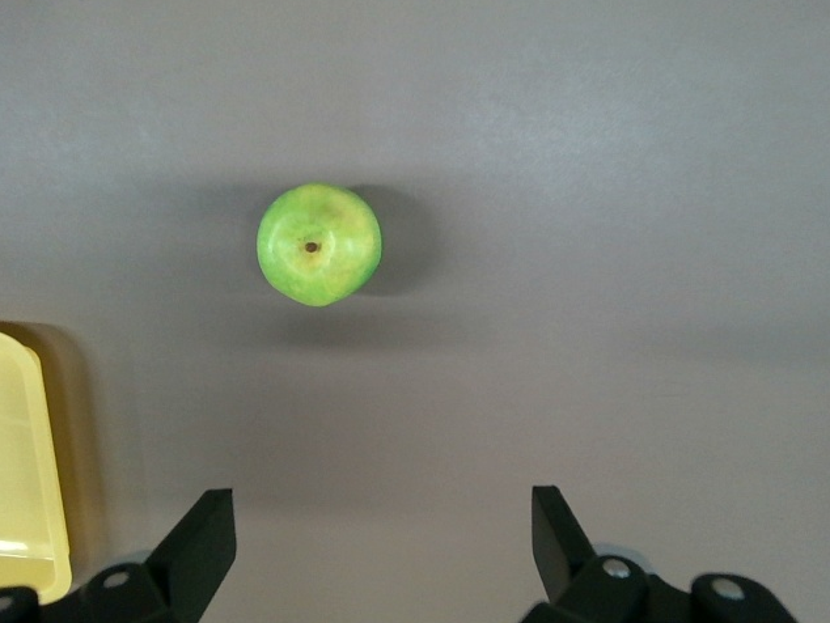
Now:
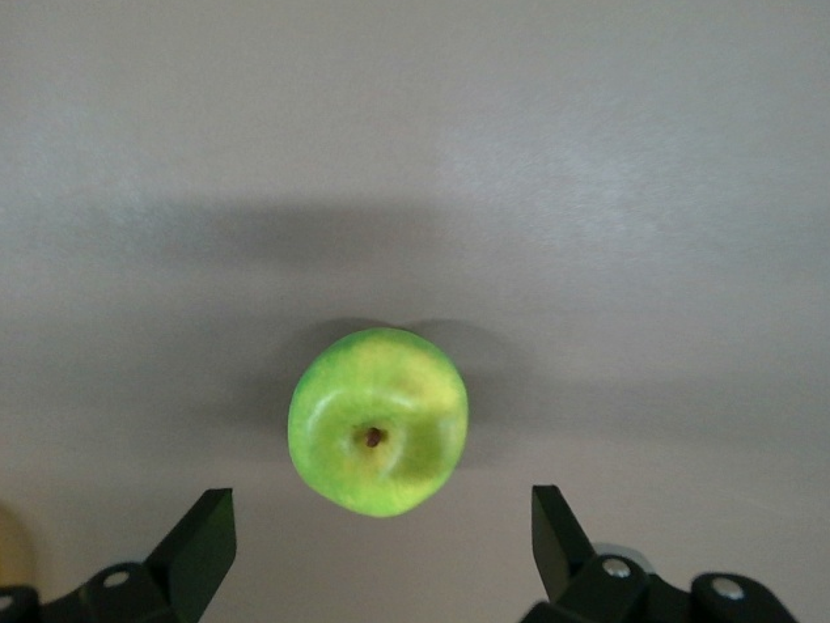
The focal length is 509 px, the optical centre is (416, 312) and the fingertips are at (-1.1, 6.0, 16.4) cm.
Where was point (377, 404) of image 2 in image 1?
[312, 222]
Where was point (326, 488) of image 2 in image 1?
[282, 281]
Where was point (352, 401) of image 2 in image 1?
[296, 219]
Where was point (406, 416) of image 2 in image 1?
[331, 230]
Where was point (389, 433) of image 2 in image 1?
[322, 244]
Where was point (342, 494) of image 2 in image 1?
[292, 283]
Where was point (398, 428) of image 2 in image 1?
[327, 239]
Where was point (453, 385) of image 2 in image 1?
[365, 214]
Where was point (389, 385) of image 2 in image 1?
[320, 209]
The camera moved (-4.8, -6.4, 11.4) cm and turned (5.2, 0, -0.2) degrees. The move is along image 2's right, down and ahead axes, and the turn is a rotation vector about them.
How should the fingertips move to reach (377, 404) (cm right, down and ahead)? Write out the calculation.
Match in image 1: (312, 222)
Lens distortion: small
With the camera's turn undone = (312, 222) rotated by (-5.2, 0, 0.2) degrees = (313, 269)
Parallax in y = 269 − 404 = -135 px
Pixels from centre = 269 − 312 = -43 px
Depth = (focal length × move down − pixels from centre × move ahead) ÷ parallax = (509 × (-6.4) − (-43) × 11.4) ÷ (-135) = (-3257.6 − (-490.2)) ÷ (-135) = -2767.4 ÷ (-135) = 20.5 cm
Right of the camera = (x − centre x) × depth ÷ focal length = (377 − 416) × 20.5 ÷ 509 = -1.6 cm
Down from the camera = (y − centre y) × depth ÷ focal length = (404 − 312) × 20.5 ÷ 509 = 3.7 cm
From the fingertips = (right, down, depth) − fingertips = (-1.6, 3.7, 20.5) − (-1.1, 6.0, 16.4) = (-0.5, -2.3, 4.1) cm
Would closing now pinch that exact spot? no
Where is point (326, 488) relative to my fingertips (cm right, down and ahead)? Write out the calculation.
Match in image 1: (282, 281)
Lens distortion: small
With the camera's turn undone = (282, 281) rotated by (-5.2, 0, 0.2) degrees = (282, 327)
Parallax in y = 327 − 488 = -161 px
Pixels from centre = 327 − 312 = 15 px
Depth = (focal length × move down − pixels from centre × move ahead) ÷ parallax = (509 × (-6.4) − 15 × 11.4) ÷ (-161) = (-3257.6 − 171) ÷ (-161) = -3428.6 ÷ (-161) = 21.3 cm
Right of the camera = (x − centre x) × depth ÷ focal length = (326 − 416) × 21.3 ÷ 509 = -3.8 cm
Down from the camera = (y − centre y) × depth ÷ focal length = (488 − 312) × 21.3 ÷ 509 = 7.4 cm
From the fingertips = (right, down, depth) − fingertips = (-3.8, 7.4, 21.3) − (-1.1, 6.0, 16.4) = (-2.7, 1.4, 4.9) cm
Would closing now pinch that exact spot? no
